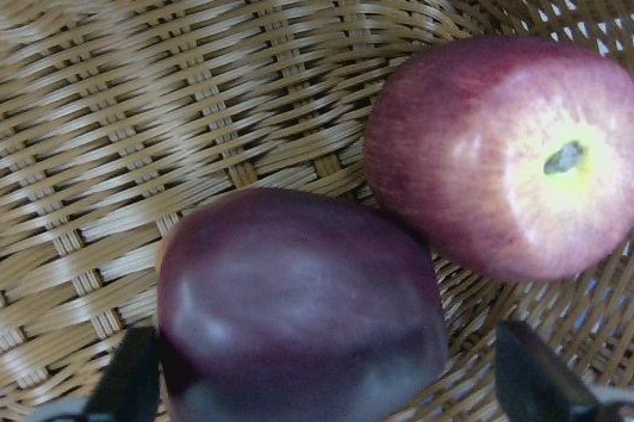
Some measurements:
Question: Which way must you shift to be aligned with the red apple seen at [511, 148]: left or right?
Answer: From the hand's current position, the red apple seen at [511, 148] is to the right.

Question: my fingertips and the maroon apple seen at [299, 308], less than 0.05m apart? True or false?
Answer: true

